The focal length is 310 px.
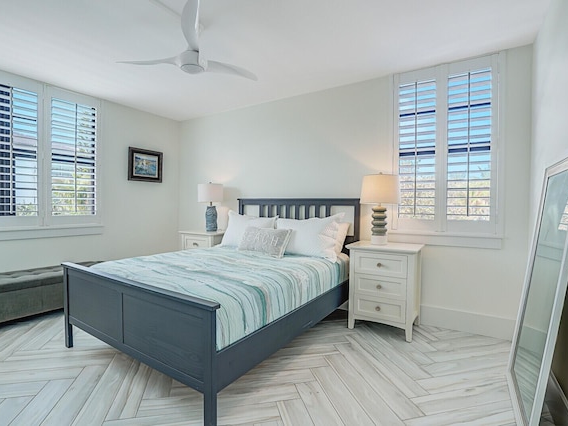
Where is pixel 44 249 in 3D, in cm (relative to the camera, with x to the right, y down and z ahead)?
(-290, 44, 367)

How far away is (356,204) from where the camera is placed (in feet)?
11.7

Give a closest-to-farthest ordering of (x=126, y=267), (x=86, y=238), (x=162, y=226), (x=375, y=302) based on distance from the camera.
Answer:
1. (x=126, y=267)
2. (x=375, y=302)
3. (x=86, y=238)
4. (x=162, y=226)

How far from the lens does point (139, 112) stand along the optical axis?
4.70 meters

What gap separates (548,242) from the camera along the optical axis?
74.8 inches

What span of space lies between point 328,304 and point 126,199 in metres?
3.41

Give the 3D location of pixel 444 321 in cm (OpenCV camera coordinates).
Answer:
(163, 110, 318)

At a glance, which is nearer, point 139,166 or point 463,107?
point 463,107

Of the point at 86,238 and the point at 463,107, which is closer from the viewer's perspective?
the point at 463,107

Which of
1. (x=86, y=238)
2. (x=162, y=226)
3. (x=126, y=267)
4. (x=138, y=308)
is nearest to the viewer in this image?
(x=138, y=308)

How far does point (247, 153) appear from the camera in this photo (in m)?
4.53

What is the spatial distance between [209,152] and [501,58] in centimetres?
384

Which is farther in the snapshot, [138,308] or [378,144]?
[378,144]

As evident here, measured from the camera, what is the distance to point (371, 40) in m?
2.68

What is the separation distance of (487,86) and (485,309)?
2121 millimetres

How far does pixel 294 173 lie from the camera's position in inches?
161

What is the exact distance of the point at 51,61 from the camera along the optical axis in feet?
10.00

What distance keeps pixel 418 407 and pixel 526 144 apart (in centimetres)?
243

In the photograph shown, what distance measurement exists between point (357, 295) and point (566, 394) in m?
1.60

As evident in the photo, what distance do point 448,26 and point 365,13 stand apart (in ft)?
2.42

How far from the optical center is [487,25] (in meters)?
2.49

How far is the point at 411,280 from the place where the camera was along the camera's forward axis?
111 inches

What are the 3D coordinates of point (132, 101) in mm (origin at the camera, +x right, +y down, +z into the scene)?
(-2132, -1567, 4291)
